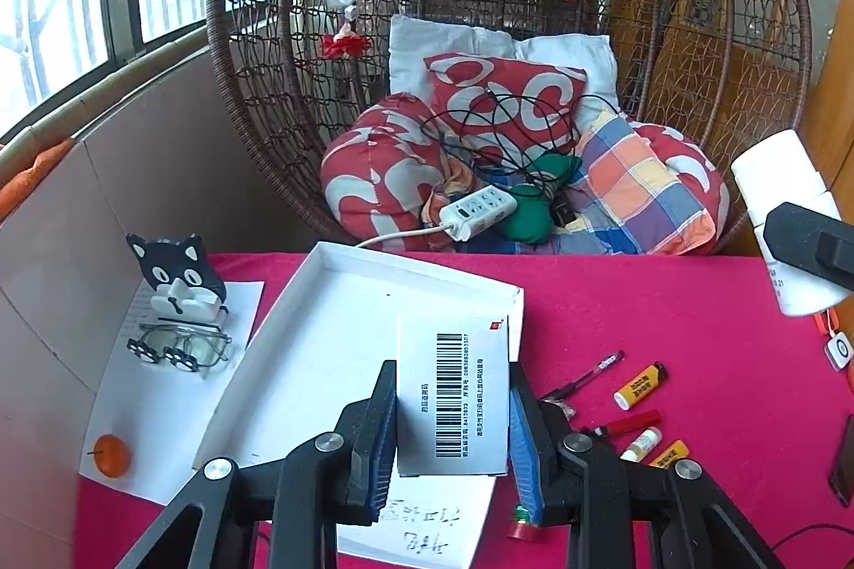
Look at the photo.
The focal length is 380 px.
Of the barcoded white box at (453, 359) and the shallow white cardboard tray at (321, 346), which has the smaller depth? The barcoded white box, it seems.
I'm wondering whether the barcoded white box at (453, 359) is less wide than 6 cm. yes
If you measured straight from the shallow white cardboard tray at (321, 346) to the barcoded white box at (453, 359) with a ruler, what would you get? Looks like 0.318 m.
